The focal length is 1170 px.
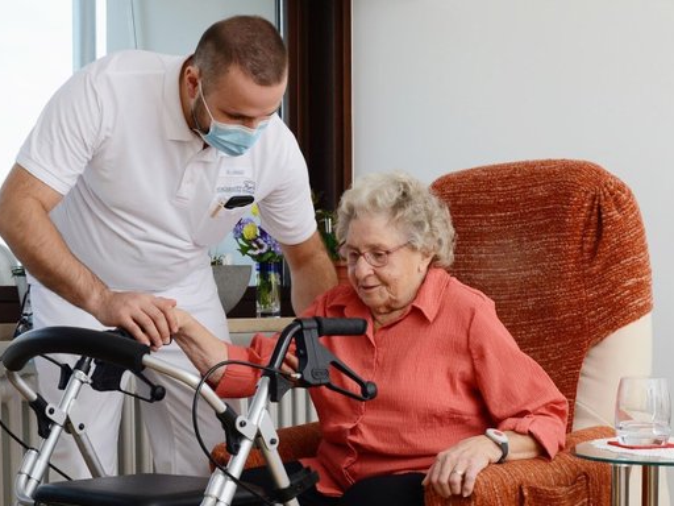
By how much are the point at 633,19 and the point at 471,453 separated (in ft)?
5.66

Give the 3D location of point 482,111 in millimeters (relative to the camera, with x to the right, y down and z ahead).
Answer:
(439, -427, 3533)

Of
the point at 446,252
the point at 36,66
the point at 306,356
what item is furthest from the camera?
the point at 36,66

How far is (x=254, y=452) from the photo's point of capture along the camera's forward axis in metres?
2.31

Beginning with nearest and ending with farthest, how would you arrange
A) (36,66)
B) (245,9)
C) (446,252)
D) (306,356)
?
(306,356) < (446,252) < (36,66) < (245,9)

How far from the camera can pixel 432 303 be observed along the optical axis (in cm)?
220

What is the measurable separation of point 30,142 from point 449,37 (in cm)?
172

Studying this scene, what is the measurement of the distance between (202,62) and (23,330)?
806mm

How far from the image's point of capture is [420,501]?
1.99m

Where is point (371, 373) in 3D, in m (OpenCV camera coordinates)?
(0.07, 0.23, 2.21)

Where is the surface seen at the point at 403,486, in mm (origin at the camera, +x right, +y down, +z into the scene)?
(115, 403, 2019)

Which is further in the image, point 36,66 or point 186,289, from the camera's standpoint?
point 36,66

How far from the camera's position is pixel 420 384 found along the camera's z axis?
2146mm

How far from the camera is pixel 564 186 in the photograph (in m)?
2.37

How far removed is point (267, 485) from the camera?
6.76ft

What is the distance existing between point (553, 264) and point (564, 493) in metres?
0.55

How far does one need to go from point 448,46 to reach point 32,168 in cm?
174

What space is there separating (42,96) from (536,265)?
1.51 m

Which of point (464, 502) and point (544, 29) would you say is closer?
point (464, 502)

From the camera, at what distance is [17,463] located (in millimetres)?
2983

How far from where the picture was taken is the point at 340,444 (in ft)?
7.29

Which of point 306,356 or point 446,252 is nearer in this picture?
point 306,356

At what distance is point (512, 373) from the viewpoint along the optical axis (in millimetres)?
2076
